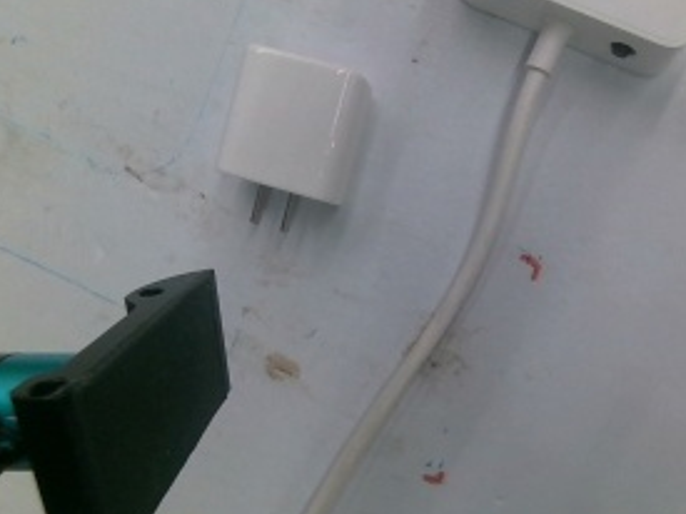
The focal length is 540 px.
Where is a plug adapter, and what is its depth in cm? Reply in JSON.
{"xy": [293, 143], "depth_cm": 20.2}
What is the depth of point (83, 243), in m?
0.232
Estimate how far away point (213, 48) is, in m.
0.220
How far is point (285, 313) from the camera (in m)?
0.223
